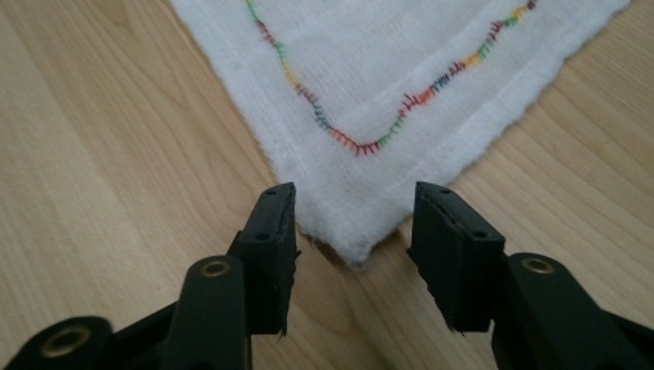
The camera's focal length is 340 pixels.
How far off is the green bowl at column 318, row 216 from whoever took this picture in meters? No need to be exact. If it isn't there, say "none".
none
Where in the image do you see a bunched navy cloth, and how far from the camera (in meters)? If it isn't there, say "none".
none
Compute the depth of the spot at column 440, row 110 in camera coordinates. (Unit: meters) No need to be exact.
0.13
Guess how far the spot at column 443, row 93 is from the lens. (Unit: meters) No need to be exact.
0.14
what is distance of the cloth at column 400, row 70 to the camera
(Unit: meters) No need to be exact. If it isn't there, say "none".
0.14
